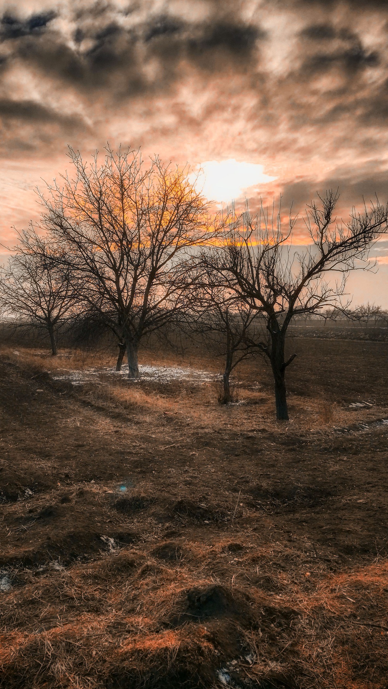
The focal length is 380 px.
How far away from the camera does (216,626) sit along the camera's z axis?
8.79 feet

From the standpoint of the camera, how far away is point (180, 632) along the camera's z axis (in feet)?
8.58

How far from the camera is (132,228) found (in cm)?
1665

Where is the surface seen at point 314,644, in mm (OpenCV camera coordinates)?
(830, 2056, 2675)

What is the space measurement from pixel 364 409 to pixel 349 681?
1025cm

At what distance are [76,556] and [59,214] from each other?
14.5 meters

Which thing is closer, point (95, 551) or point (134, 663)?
point (134, 663)

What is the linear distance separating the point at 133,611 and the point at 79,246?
14.5m

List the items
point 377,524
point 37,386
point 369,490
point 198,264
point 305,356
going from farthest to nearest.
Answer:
1. point 305,356
2. point 37,386
3. point 198,264
4. point 369,490
5. point 377,524

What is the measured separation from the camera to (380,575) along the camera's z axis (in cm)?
354

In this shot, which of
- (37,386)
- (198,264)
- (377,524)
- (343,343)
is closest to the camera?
(377,524)

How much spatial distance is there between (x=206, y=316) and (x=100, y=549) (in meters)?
11.2

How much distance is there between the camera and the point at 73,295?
50.6 feet

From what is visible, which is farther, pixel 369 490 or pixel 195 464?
pixel 195 464

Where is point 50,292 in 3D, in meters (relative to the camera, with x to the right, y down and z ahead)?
(-6.14, -2.24, 16.12)

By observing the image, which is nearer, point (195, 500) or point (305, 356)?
point (195, 500)

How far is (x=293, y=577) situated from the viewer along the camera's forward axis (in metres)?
3.47

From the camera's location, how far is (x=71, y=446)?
25.1 feet

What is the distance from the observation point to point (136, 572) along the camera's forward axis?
11.8ft

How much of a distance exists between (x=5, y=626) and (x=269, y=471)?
4.57 metres

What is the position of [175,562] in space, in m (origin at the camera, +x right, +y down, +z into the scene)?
(-0.18, 2.12, 3.76)

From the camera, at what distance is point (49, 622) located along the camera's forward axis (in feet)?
9.36

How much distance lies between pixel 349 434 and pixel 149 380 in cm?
902
